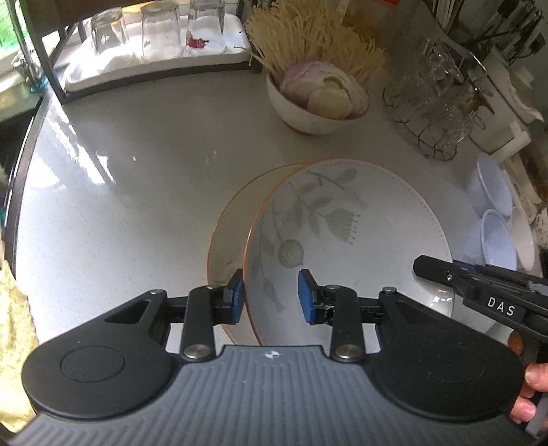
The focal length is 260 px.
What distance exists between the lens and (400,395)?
41mm

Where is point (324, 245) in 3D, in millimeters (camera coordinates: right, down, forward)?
(40, 23, 206)

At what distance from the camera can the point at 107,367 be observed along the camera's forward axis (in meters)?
0.046

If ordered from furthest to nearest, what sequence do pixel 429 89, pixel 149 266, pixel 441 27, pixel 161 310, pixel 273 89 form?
pixel 441 27 > pixel 429 89 > pixel 273 89 > pixel 149 266 > pixel 161 310

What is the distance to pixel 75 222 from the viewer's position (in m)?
0.197

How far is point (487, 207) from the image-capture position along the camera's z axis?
306 mm

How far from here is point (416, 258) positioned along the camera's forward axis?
199 mm

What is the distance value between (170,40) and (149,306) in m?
0.363

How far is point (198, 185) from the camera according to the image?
24.1cm

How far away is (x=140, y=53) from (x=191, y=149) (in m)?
0.194

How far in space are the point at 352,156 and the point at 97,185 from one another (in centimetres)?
29.0

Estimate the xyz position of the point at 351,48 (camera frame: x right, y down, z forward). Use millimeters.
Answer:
(86, -189, 235)

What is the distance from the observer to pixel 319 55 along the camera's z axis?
226 mm

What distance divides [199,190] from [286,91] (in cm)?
12.4

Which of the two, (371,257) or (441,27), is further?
(441,27)

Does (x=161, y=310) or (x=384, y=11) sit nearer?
(x=161, y=310)

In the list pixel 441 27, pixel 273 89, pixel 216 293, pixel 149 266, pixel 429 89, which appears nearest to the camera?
pixel 216 293

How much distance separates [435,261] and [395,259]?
38 millimetres

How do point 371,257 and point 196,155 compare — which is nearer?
point 371,257

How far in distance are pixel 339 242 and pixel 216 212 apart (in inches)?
4.46

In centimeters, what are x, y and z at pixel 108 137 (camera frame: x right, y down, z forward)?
(-18.6, -8.8, 23.5)

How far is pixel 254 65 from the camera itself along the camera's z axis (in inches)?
12.36

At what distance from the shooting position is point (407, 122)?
342mm
